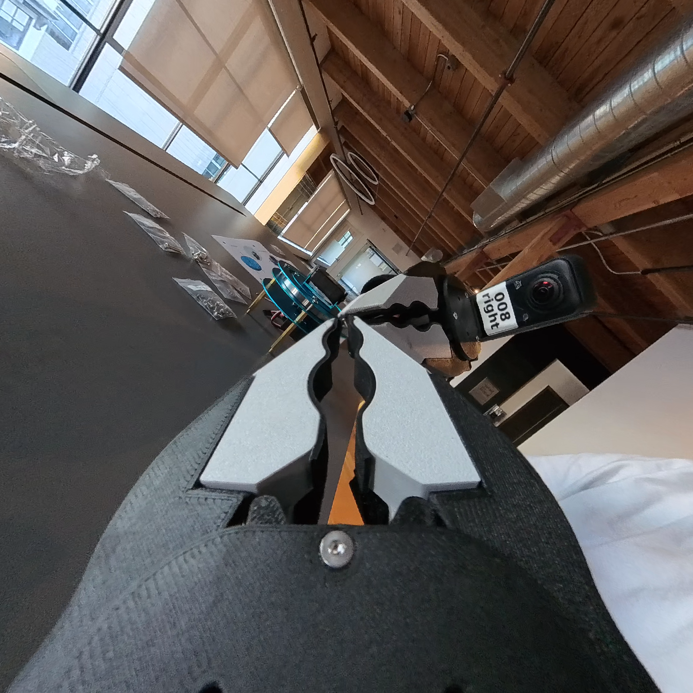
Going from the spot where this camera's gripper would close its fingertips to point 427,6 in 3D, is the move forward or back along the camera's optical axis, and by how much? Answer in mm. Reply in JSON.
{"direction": "forward", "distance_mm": 2228}

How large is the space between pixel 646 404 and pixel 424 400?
10.545 ft

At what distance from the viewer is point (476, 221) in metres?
3.780

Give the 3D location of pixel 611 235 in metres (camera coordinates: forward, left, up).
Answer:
(2.485, -2.269, 0.946)

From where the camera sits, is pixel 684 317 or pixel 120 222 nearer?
pixel 120 222

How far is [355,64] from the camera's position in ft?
14.638

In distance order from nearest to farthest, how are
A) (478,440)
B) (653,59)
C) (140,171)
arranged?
(478,440) < (140,171) < (653,59)

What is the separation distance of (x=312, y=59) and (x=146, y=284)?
220.34 inches

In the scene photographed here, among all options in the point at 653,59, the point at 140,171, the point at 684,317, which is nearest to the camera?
the point at 140,171

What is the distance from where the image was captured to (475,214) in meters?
3.715

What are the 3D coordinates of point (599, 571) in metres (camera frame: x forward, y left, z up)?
(0.233, -0.203, -0.181)

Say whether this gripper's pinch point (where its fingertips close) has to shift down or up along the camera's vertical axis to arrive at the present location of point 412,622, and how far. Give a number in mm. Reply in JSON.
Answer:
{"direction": "down", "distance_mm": 54}

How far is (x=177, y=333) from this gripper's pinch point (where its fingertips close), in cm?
14.9

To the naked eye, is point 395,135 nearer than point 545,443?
No

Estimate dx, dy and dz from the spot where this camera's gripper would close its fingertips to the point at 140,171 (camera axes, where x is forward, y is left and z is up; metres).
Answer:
(0.313, 0.330, 0.265)

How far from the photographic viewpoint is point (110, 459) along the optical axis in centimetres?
12.5

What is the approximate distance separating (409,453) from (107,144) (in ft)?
2.061

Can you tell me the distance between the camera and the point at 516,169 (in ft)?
9.080

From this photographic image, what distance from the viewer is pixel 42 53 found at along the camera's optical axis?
2.599 m

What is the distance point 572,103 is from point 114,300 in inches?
138.60

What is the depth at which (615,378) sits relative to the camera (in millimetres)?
2708

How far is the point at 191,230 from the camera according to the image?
43.1 cm

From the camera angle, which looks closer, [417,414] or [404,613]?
[404,613]

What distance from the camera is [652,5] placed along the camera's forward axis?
1638 mm

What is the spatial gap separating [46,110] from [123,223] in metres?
0.242

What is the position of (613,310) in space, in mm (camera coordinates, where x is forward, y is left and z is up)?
(3705, -3402, 458)

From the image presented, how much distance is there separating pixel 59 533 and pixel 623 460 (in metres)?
0.447
